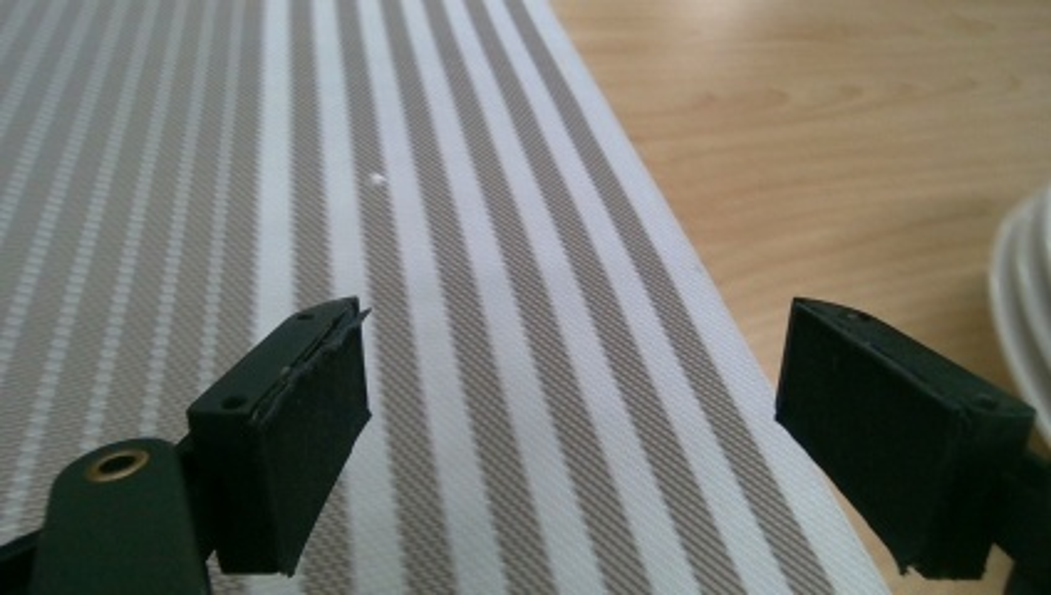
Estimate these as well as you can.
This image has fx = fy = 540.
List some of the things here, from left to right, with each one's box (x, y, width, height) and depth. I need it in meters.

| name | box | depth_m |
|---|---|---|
| striped woven placemat | [0, 0, 885, 593] | 0.156 |
| white plate | [989, 201, 62, 238] | 0.137 |
| white plate | [1014, 196, 37, 178] | 0.145 |

